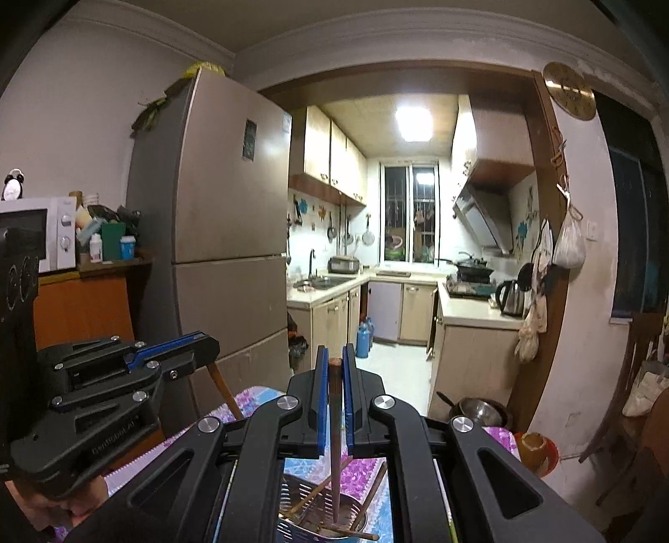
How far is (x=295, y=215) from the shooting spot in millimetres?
2386

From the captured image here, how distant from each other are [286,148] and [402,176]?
8.182 feet

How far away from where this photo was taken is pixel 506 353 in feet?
3.840

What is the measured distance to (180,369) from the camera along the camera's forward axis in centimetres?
11.8

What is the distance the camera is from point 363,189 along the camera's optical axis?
3.032m

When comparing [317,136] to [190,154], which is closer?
[190,154]

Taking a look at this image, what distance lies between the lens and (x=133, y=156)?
849 millimetres

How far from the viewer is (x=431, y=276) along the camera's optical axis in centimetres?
286.8

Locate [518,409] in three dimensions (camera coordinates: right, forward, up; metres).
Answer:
(1.041, 1.038, -0.702)

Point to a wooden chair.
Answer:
(631,375)

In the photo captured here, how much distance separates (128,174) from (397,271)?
2.923 meters

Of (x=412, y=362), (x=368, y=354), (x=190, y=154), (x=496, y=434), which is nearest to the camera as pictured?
(x=496, y=434)

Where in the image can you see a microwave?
(37,233)

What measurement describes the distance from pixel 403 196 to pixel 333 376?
3411mm

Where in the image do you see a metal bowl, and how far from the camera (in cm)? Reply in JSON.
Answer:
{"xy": [476, 410], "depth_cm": 119.0}

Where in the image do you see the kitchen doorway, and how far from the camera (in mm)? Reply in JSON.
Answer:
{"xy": [397, 342], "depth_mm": 2916}

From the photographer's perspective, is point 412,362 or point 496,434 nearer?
point 496,434

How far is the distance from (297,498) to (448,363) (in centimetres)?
127.2

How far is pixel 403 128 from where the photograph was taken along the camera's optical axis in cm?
214.2

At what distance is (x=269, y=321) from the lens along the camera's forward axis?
1.082 metres

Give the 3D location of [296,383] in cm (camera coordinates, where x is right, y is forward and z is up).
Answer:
(-1.5, 9.7, -3.9)
